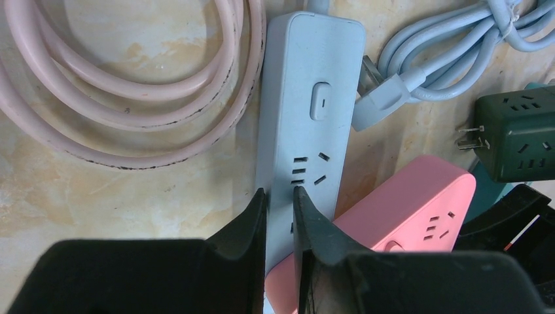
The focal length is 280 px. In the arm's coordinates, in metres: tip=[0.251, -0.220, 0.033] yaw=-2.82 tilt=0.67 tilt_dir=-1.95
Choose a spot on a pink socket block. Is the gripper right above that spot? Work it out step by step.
Pink socket block: pixel (407, 218)
Spot straight below the gripper: (282, 193)
Gap right in the picture ≈ 0.055 m
Gap up in the picture ≈ -0.011 m
Picture right, in the arm's axes = (cos(yaw), sin(yaw)) = (cos(-2.82), sin(-2.82)) = (-0.949, -0.316)
Picture up, in the arm's axes = (-sin(yaw), cos(yaw)) = (0.316, -0.949)
Move = gap right * picture right + gap up * picture up = 0.055 * (-0.949, -0.316) + (-0.011) * (0.316, -0.949) = (-0.056, -0.007) m
Target = tip + move = (0.251, -0.220) + (-0.056, -0.007) = (0.195, -0.227) m
Distance to move = sqrt((-0.056)^2 + (-0.007)^2) = 0.056 m
Lined up (within 0.02 m)? 0.056 >= 0.02, so no
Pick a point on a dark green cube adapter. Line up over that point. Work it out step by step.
Dark green cube adapter: pixel (511, 140)
Spot straight below the gripper: (282, 193)
Gap right in the picture ≈ 0.169 m
Gap up in the picture ≈ 0.012 m
Picture right, in the arm's axes = (cos(yaw), sin(yaw)) = (cos(-2.82), sin(-2.82)) = (-0.949, -0.316)
Picture up, in the arm's axes = (-sin(yaw), cos(yaw)) = (0.316, -0.949)
Move = gap right * picture right + gap up * picture up = 0.169 * (-0.949, -0.316) + 0.012 * (0.316, -0.949) = (-0.157, -0.065) m
Target = tip + move = (0.251, -0.220) + (-0.157, -0.065) = (0.094, -0.285) m
Distance to move = sqrt((-0.157)^2 + (-0.065)^2) = 0.170 m
Lined up to begin with (within 0.02 m)? 0.170 >= 0.02, so no
